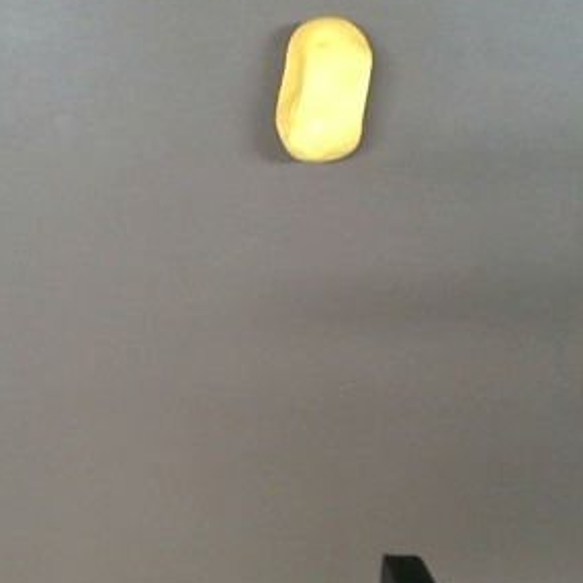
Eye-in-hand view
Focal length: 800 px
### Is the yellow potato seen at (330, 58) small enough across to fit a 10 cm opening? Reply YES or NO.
YES

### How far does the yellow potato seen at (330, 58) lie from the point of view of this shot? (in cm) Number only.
49.0

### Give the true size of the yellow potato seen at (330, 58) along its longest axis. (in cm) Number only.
9.0

